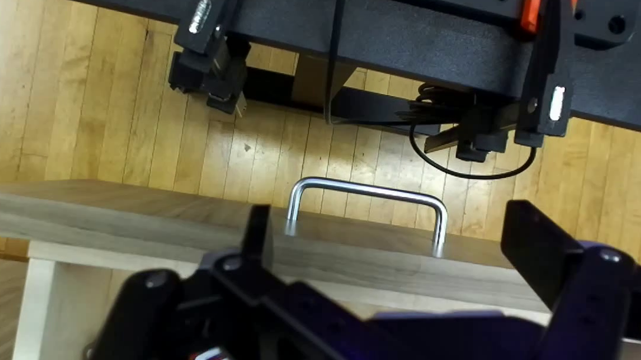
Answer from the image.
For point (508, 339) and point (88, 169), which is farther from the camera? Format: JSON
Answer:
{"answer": "point (88, 169)"}
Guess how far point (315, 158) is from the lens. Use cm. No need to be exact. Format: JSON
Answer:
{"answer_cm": 106}
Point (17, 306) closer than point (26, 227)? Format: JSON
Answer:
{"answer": false}
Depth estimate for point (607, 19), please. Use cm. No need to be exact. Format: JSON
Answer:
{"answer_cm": 27}
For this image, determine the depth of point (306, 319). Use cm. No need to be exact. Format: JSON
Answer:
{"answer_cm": 9}
